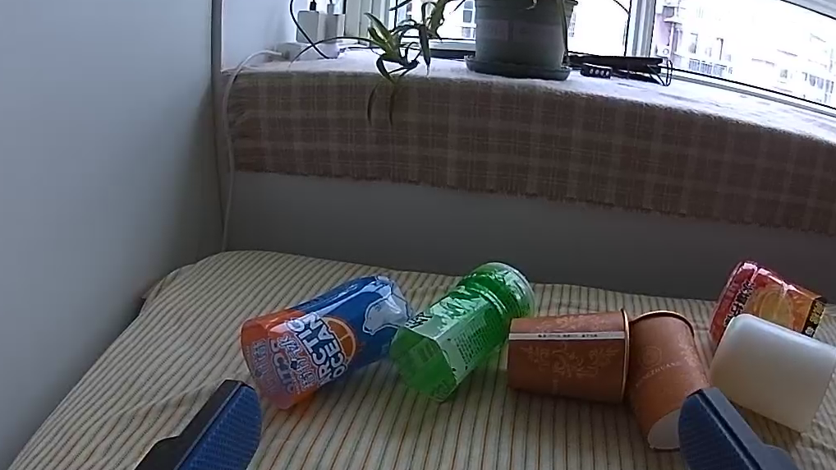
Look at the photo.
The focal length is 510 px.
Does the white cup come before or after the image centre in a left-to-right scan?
after
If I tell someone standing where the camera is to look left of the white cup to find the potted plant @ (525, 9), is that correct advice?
yes
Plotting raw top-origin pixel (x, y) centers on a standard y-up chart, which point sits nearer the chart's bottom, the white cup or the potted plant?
the potted plant
